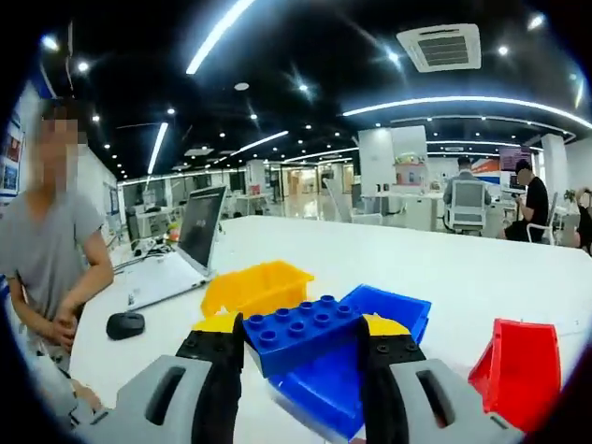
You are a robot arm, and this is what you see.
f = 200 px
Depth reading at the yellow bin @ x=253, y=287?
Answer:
~0.351 m
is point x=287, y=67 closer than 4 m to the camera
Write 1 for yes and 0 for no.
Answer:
1
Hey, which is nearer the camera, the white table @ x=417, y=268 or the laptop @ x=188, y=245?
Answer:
the white table
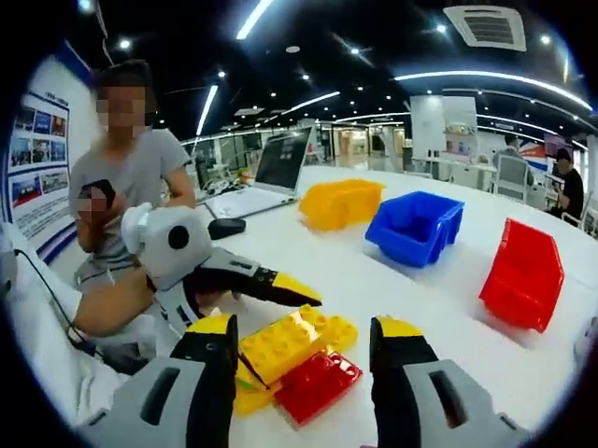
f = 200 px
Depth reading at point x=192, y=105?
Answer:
~3.573 m
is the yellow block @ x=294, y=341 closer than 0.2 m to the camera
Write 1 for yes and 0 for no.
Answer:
1
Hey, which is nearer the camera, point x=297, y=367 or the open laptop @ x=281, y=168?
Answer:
point x=297, y=367
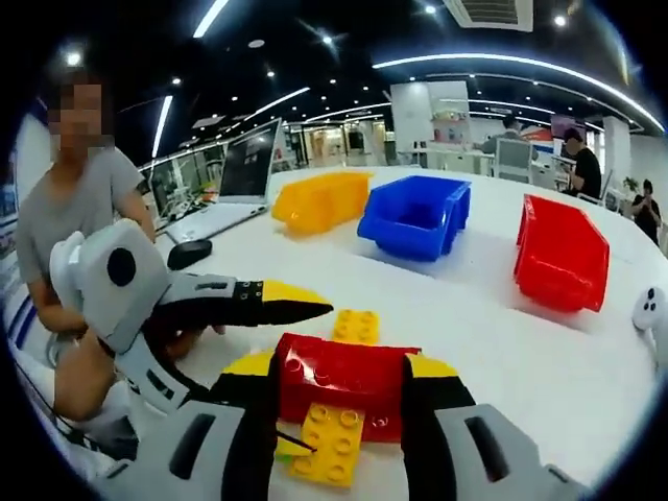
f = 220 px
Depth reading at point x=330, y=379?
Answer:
~0.092 m
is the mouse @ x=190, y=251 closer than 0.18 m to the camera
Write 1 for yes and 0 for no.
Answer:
0
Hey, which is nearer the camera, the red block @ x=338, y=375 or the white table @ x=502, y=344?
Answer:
the red block
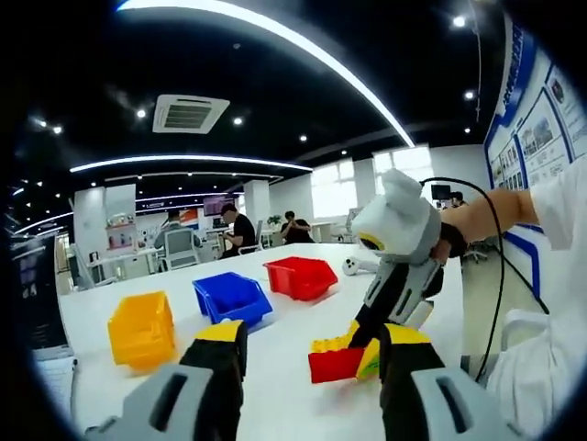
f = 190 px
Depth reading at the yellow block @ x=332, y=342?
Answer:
~0.239 m
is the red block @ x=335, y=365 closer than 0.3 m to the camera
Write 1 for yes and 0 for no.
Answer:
1
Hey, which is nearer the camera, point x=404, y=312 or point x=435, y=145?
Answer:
point x=404, y=312
